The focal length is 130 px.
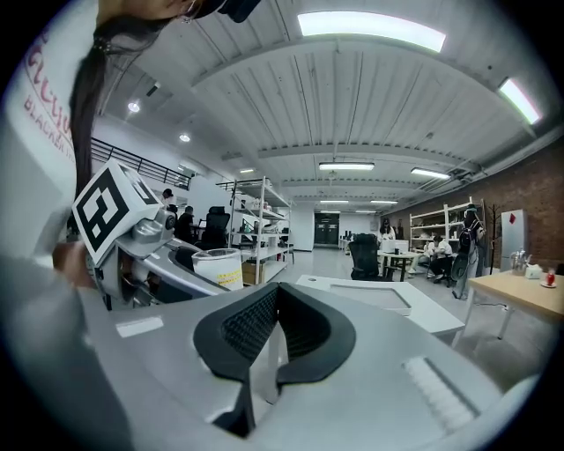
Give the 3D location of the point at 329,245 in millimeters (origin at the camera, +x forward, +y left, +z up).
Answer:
(5149, -1872, -900)

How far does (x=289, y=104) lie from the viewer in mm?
1384

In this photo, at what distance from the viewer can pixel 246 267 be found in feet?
6.153

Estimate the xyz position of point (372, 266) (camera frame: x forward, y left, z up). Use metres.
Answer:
(1.646, -1.284, -0.624)

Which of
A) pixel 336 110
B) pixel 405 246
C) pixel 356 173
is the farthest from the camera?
pixel 356 173

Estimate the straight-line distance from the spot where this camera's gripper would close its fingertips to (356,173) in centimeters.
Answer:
383.6

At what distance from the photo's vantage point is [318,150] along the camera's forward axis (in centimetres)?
215.3

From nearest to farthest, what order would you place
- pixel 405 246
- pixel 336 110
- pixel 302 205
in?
pixel 336 110, pixel 405 246, pixel 302 205

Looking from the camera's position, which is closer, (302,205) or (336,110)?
(336,110)

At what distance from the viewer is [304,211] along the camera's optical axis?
511.0 centimetres

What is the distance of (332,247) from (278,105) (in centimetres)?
493.3

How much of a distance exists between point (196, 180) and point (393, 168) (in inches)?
307.99

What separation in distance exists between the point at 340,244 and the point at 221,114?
17.520 feet

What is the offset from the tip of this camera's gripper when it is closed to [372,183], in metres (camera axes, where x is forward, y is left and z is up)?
(3.307, -2.655, 1.218)

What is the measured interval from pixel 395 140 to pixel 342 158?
1.085m

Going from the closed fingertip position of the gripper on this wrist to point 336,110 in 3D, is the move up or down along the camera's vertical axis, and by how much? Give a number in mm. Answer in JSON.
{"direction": "up", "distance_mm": 1551}

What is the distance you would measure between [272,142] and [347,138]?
52.52 inches

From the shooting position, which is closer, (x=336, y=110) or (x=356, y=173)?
(x=336, y=110)

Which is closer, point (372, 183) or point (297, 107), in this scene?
point (297, 107)

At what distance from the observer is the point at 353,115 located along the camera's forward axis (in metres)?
1.404

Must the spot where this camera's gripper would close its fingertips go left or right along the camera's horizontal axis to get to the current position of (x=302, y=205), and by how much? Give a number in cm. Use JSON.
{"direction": "right", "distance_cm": 79.2}

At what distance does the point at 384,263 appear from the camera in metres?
2.166

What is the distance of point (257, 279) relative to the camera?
1751 mm

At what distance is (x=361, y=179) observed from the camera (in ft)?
11.266

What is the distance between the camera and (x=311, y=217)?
5.071 meters

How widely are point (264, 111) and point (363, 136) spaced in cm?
161.7

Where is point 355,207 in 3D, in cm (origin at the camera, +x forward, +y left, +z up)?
(478.2, -283.8, 60.7)
